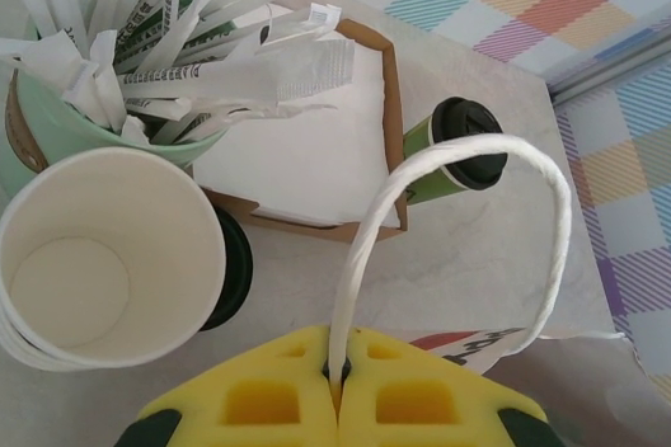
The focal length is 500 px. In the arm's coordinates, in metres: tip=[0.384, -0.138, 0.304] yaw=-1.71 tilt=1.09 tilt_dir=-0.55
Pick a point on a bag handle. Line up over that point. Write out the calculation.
Bag handle: pixel (411, 170)
Where the gripper would land: (49, 410)
Gap right in the image ~ -0.007 m, ignoring height (the point only appears right of the landing spot because of the viewpoint)
Gap up in the image ~ 0.024 m
Image right, in the arm's axes = (cos(yaw), sin(yaw)) = (cos(-1.71), sin(-1.71)) = (-0.139, -0.990)
Image up, in the arm's axes = (-sin(yaw), cos(yaw)) = (0.990, -0.139)
Move = gap right * image right + gap up * image up = -0.007 * (-0.139, -0.990) + 0.024 * (0.990, -0.139) = (0.025, 0.004) m
New position = tip + move = (0.384, -0.138) + (0.025, 0.004) = (0.409, -0.134) m
Distance to move = sqrt(0.025**2 + 0.004**2) = 0.025 m
Lined up before the move (within 0.02 m)? 0.025 >= 0.02, so no
